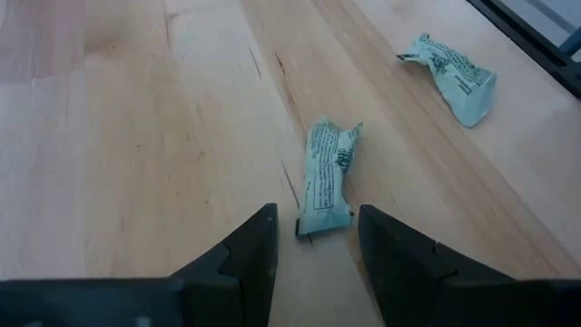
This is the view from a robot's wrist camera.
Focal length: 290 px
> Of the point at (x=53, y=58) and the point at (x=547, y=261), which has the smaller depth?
the point at (x=547, y=261)
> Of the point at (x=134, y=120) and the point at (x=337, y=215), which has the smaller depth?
the point at (x=337, y=215)
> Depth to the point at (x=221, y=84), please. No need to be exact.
15 cm
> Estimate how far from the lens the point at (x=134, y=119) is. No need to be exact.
13 cm
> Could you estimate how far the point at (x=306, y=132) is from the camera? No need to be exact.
13 cm
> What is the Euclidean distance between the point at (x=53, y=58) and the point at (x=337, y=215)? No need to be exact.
17 cm
